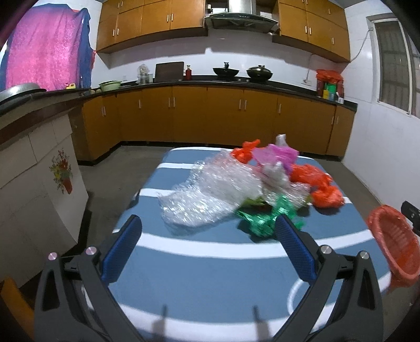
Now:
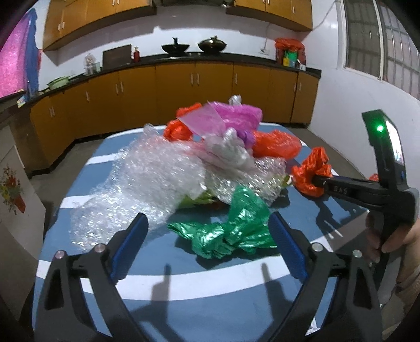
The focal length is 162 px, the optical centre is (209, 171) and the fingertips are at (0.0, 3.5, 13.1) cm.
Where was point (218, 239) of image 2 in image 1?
[266, 223]
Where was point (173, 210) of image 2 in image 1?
[239, 205]
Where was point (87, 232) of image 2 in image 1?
[177, 213]
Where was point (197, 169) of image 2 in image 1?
[258, 182]
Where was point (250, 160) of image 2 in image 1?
[287, 182]
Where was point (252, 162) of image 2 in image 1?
[289, 184]
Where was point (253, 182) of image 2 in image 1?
[288, 196]
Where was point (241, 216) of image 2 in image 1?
[280, 212]
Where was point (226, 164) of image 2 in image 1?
[273, 182]
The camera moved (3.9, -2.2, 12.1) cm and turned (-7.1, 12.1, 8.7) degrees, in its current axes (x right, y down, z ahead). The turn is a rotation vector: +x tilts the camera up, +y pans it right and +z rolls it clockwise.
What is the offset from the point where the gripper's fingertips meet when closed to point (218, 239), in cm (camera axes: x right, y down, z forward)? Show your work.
In image 1: (266, 223)
Lens distortion: small
Without the rotation = (266, 223) rotated by (7.1, -12.1, -8.7) degrees = (234, 194)
Parallax in y = 194 - 239 = -45 px
Pixels from centre = 194 - 171 = 23 px
Depth = (focal length · move down - pixels from centre · move ahead) / parallax = (162 · (-2.2) - 23 · 12.1) / (-45) = (-356.4 - 278.3) / (-45) = -634.7 / (-45) = 14.1 cm
Right of the camera ≈ 0.9 cm
Down from the camera ≈ 6.3 cm
From the fingertips = (right, down, depth) - fingertips = (0.9, 6.3, 14.1) - (0.0, 3.5, 13.1) = (0.9, 2.8, 1.0) cm
Between the fingers? no
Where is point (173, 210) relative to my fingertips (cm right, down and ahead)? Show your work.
In image 1: (239, 205)
Lens distortion: too large to triangulate
Estimated depth ≈ 17.3 cm
Right of the camera = (x - centre x) · depth / focal length = (173 - 209) · 17.3 / 162 = -3.8 cm
Down from the camera = (y - centre y) · depth / focal length = (210 - 171) · 17.3 / 162 = 4.2 cm
From the fingertips = (right, down, depth) - fingertips = (-3.8, 4.2, 17.3) - (0.0, 3.5, 13.1) = (-3.8, 0.7, 4.2) cm
Between the fingers? no
